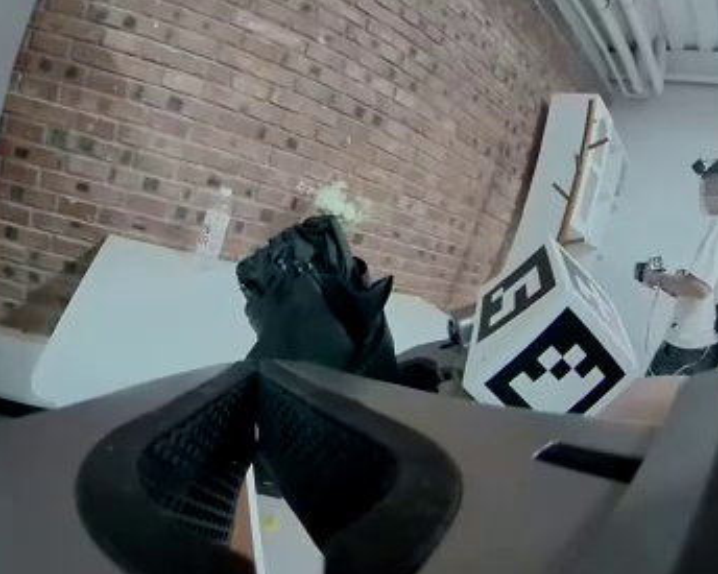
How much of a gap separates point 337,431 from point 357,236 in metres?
1.08

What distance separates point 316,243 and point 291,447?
11.9 cm

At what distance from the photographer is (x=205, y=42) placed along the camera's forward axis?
583 millimetres

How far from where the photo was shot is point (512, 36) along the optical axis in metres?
1.25

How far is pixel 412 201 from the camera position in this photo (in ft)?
4.02

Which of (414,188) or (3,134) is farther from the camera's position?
(414,188)

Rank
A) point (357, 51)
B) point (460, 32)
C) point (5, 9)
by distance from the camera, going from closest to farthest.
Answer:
point (5, 9)
point (357, 51)
point (460, 32)

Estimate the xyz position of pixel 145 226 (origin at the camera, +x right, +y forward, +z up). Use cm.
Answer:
(-56.8, 70.6, 14.5)

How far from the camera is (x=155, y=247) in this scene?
73.1 centimetres

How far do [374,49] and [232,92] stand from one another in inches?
20.31

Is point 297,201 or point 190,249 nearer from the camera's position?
point 190,249

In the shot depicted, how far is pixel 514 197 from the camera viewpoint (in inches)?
65.22

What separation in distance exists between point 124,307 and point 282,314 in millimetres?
442

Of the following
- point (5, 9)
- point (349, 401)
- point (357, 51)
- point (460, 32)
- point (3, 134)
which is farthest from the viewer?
point (460, 32)

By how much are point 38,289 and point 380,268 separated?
3.853ft

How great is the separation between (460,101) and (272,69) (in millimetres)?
816

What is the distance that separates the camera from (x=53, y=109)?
433 millimetres

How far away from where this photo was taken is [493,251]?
171.6 cm

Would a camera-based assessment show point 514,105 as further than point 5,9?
Yes

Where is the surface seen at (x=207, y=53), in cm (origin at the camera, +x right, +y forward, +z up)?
(-35.8, 59.9, 60.1)

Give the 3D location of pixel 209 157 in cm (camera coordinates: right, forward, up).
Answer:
(-39.0, 72.9, 34.3)

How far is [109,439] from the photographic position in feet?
0.18

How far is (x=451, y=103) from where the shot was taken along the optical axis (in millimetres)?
1157
